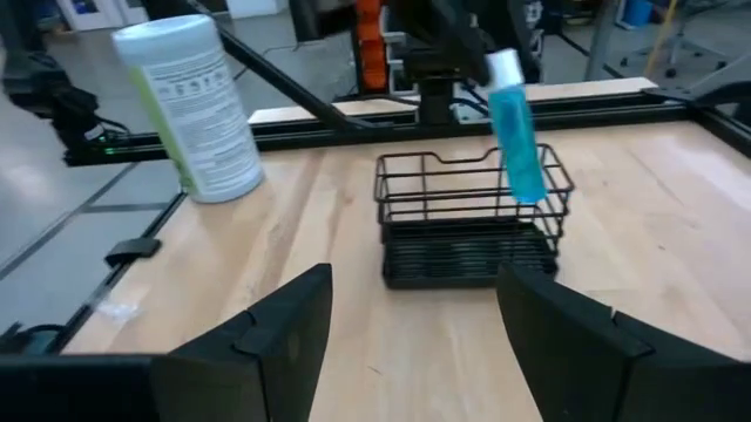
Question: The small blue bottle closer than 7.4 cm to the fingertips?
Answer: No

